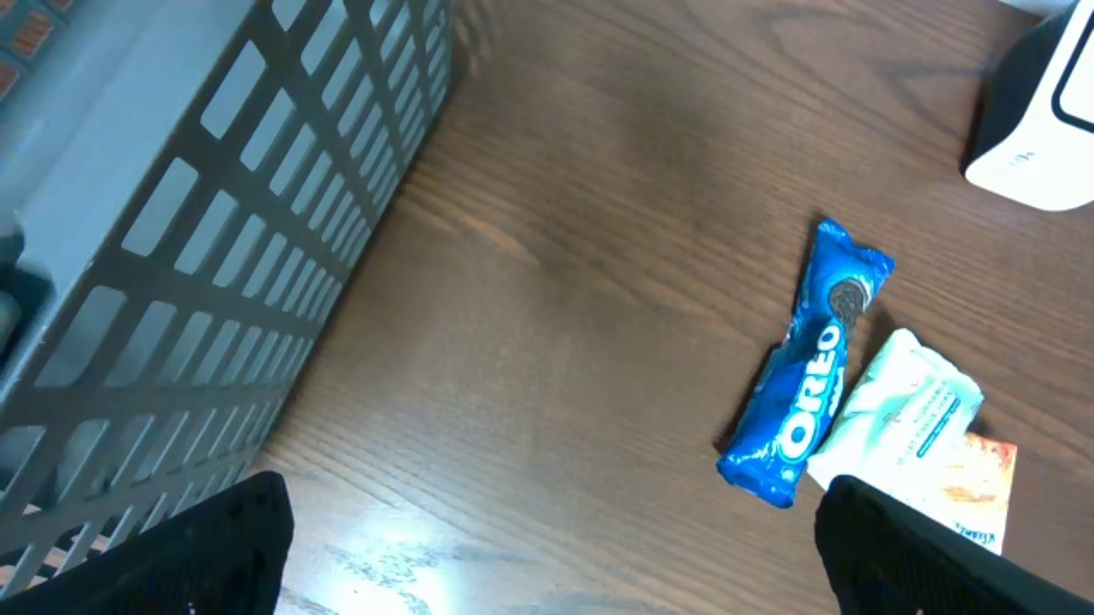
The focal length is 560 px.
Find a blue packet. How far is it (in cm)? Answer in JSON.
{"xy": [792, 407], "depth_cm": 34.1}
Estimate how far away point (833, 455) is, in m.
0.348
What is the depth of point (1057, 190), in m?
0.392
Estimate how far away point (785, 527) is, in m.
0.370
